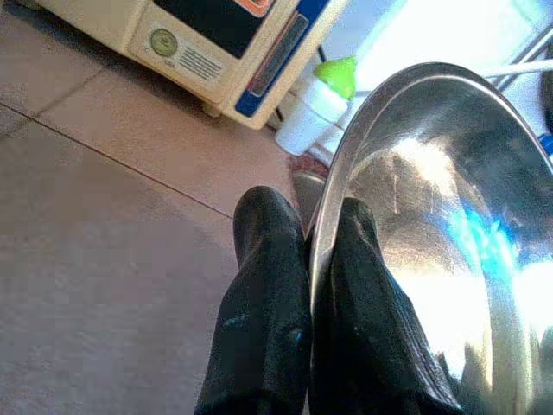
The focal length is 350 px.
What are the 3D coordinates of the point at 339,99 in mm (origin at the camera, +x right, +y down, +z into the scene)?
(63, -112, 357)

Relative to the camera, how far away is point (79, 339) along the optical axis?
0.398ft

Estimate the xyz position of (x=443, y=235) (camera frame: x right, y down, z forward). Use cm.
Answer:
(8.0, 1.3, 16.8)

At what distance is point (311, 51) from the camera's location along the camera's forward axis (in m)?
0.28

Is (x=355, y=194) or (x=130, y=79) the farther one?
(x=130, y=79)

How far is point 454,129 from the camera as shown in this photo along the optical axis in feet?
0.52

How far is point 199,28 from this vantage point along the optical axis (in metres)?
0.25

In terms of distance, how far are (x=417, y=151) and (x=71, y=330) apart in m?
0.16

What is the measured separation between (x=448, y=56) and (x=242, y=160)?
336 mm

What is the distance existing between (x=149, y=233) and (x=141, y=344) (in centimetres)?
5.9

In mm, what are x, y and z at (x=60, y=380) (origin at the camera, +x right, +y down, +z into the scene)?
(-68, 54, 109)

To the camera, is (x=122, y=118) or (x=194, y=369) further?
(x=122, y=118)

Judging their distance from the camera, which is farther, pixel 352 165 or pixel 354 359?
pixel 352 165

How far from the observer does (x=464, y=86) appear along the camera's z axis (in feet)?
0.44

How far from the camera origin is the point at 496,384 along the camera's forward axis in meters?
0.16

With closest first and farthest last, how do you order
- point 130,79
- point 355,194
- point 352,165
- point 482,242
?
point 352,165, point 355,194, point 482,242, point 130,79

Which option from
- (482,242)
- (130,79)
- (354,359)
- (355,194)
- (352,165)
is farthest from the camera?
(130,79)

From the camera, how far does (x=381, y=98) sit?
0.319 feet

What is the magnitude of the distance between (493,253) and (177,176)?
19.1 centimetres

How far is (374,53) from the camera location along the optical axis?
43.7 cm

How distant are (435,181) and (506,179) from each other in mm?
41

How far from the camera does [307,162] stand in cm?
41.0

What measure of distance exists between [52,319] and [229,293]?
91 millimetres
